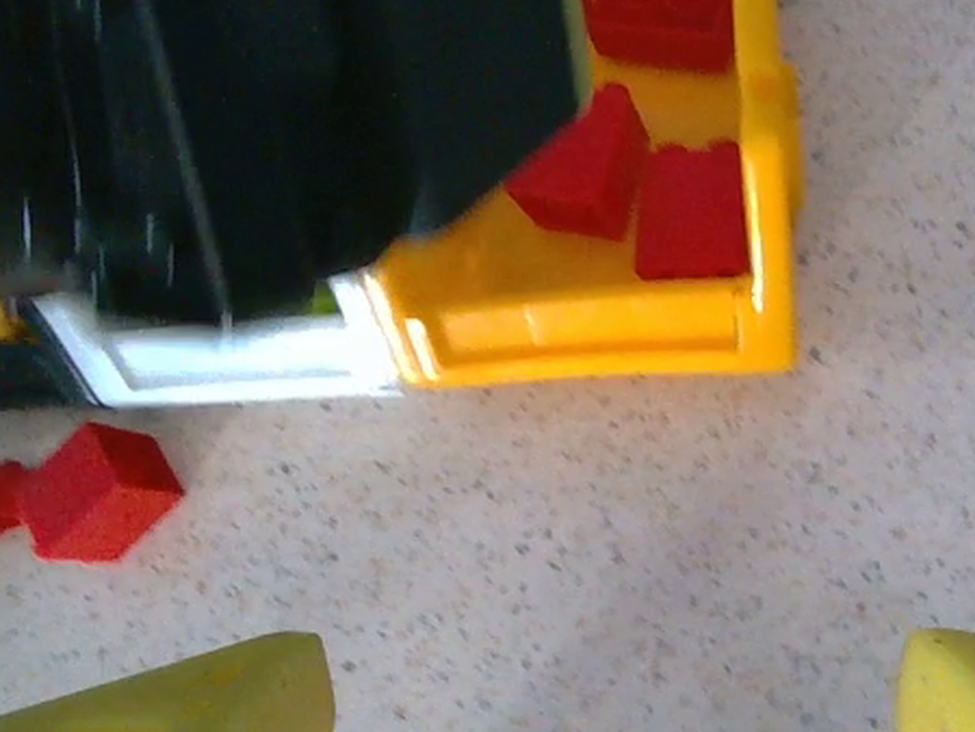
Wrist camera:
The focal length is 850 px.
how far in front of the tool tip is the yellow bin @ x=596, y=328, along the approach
15.3 cm
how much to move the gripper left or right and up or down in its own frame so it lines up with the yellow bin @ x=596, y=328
0.3 cm to the left; 2.6 cm down
